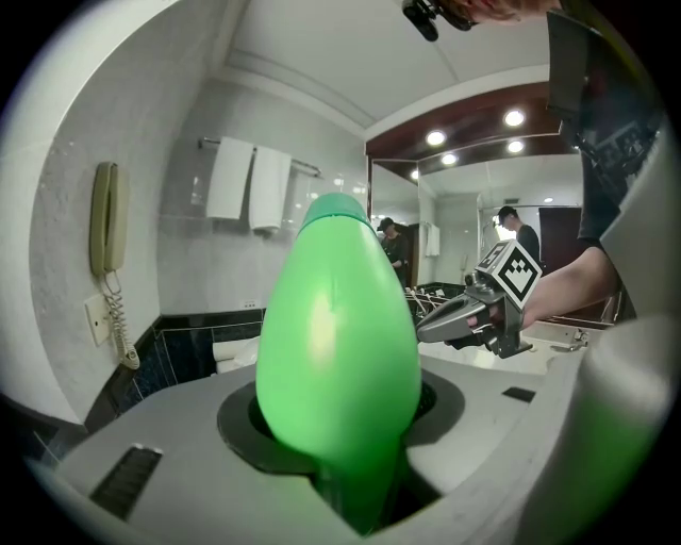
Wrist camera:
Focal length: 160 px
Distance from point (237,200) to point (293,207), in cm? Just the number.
29.5
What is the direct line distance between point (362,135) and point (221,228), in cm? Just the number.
119.0
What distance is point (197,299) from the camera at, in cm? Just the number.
54.9
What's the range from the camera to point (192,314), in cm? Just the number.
53.4
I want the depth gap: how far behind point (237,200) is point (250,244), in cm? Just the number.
13.0
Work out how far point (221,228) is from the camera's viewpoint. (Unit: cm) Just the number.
59.5
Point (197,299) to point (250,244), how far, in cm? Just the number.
34.0
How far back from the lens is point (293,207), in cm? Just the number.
78.9
